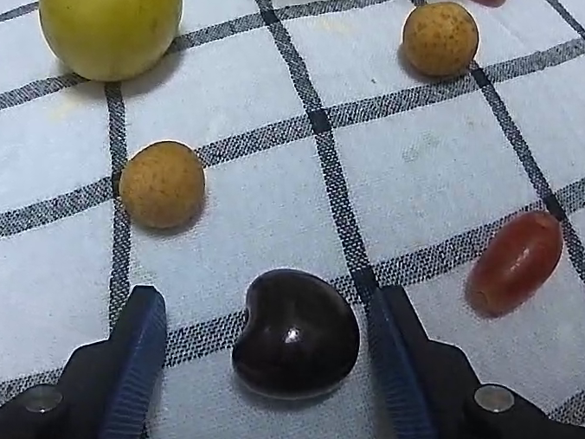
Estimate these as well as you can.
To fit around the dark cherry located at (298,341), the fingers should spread 24 millimeters.
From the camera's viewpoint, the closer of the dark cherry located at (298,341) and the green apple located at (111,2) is the dark cherry.
